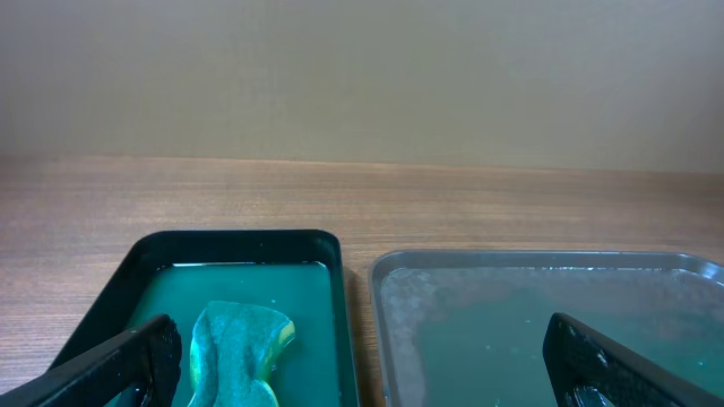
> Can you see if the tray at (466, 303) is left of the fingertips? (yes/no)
No
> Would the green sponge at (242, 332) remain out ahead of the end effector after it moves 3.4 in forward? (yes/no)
Yes
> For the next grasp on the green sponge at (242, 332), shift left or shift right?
Left
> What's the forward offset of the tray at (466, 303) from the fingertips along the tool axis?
20.1 cm
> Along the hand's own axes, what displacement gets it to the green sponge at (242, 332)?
8.5 cm left, then 12.4 cm down, then 12.2 cm forward
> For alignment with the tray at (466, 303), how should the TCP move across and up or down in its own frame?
9.8 cm right, then 16.5 cm down
